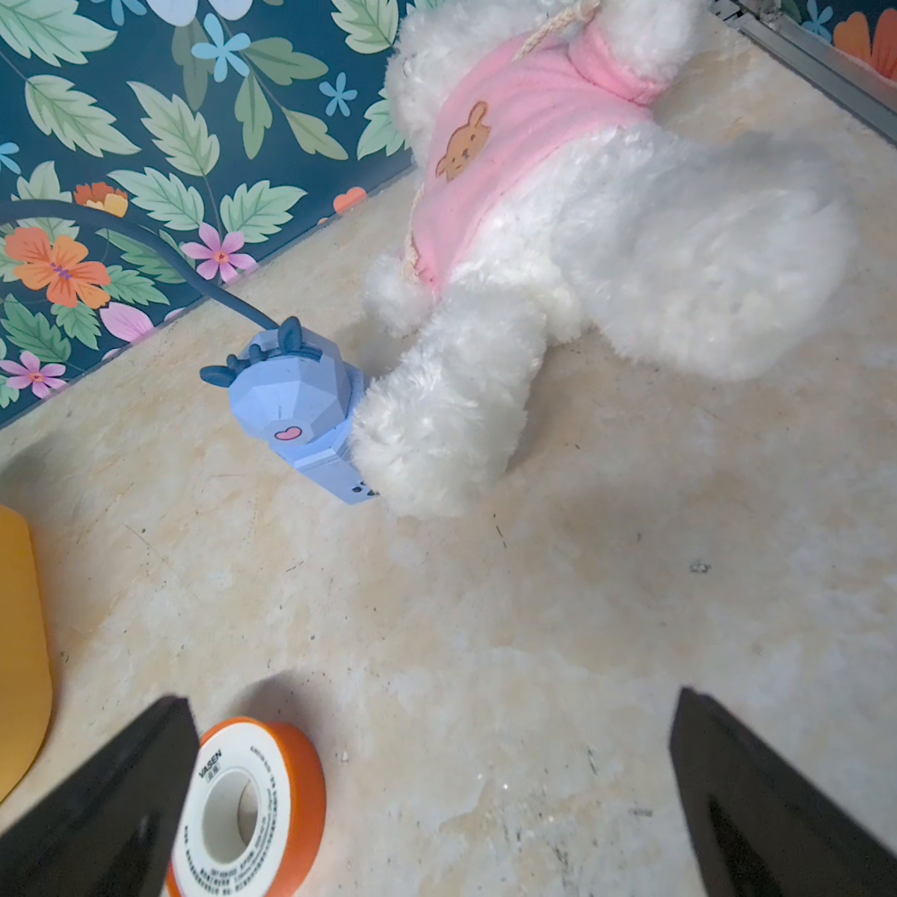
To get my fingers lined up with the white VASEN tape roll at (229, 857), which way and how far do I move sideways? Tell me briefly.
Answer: Close to 8.2 cm left.
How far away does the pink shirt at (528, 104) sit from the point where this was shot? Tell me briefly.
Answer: That's 22.8 cm.
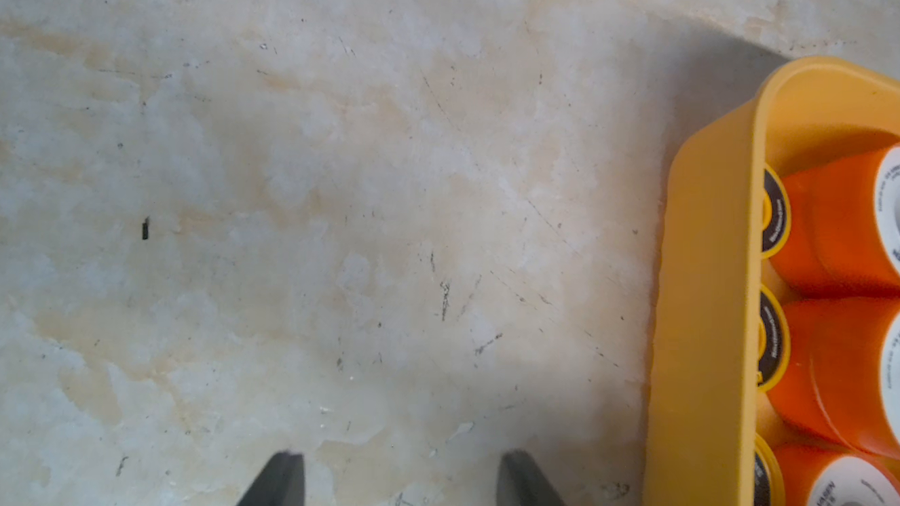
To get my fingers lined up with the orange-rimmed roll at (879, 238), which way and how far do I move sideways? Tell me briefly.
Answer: Close to 21.5 cm right.
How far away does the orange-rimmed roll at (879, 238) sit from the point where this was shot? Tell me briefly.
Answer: That's 20.7 cm.
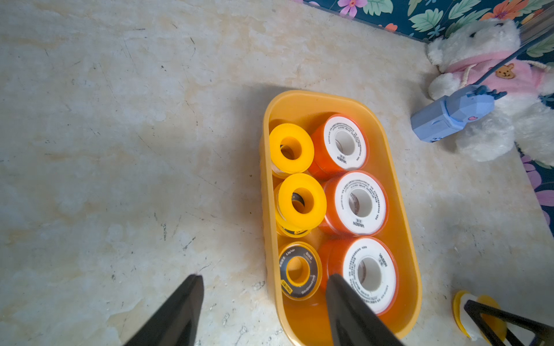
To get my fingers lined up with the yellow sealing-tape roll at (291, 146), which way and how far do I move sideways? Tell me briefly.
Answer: Close to 2.7 cm right.
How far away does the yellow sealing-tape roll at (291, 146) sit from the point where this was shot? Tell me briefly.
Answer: That's 23.7 cm.
